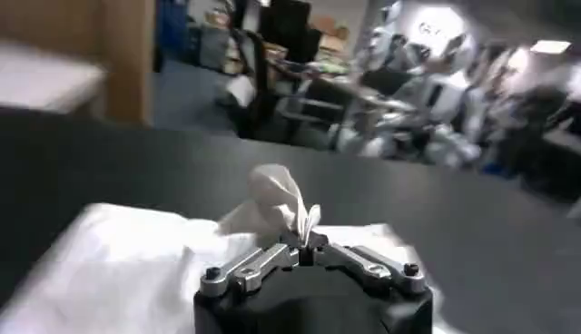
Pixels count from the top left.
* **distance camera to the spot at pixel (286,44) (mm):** 2386
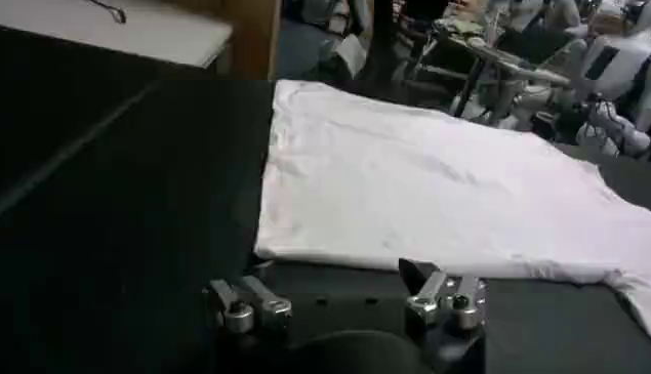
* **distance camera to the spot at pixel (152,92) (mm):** 476
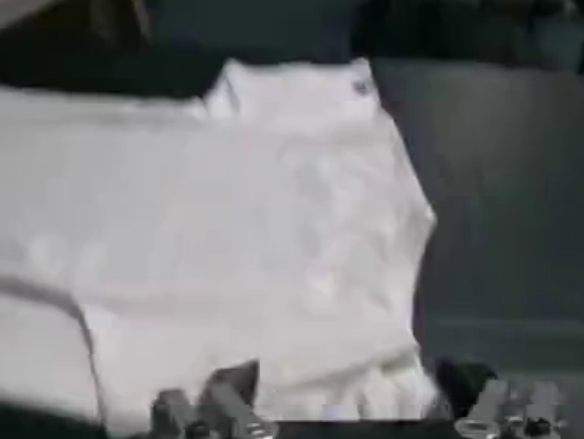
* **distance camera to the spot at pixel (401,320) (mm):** 341
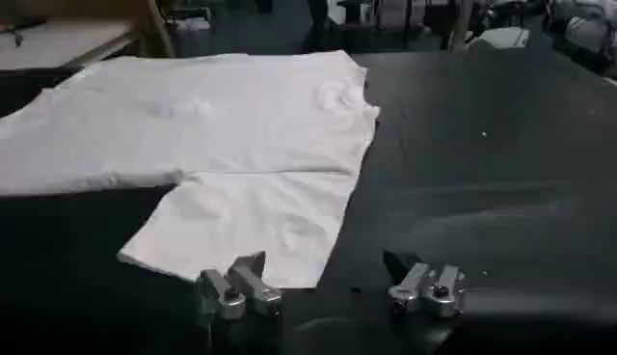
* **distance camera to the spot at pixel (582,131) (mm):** 427
